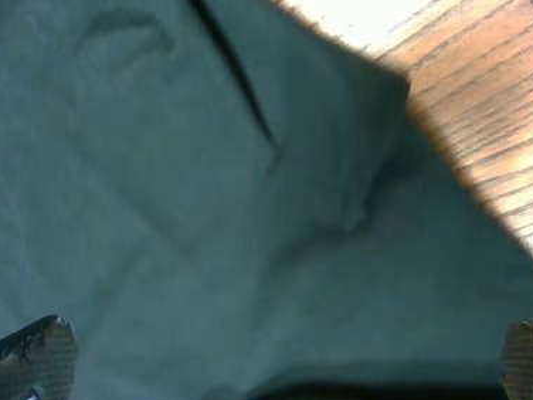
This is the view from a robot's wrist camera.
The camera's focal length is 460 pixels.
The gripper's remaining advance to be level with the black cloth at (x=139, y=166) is 155 mm.
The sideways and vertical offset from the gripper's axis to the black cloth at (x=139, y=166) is 81 mm to the left and 28 mm down.
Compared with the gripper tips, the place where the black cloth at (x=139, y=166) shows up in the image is higher.
